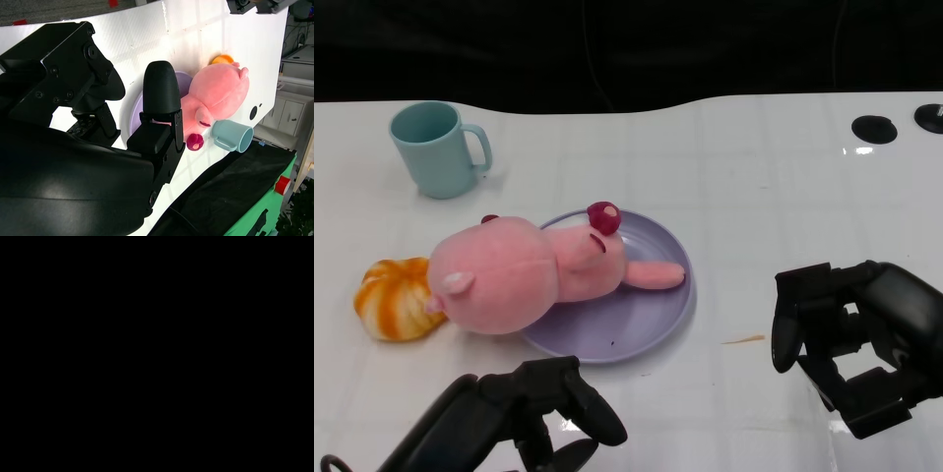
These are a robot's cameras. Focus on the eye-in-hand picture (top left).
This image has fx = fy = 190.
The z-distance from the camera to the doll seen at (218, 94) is 32.7 centimeters.
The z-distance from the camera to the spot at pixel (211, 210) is 83.9 centimeters.
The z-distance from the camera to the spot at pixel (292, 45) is 225.9 centimeters.
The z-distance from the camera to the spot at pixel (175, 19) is 35.6 centimeters.
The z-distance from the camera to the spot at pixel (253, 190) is 90.4 centimeters.
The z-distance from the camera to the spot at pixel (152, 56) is 34.6 centimeters.
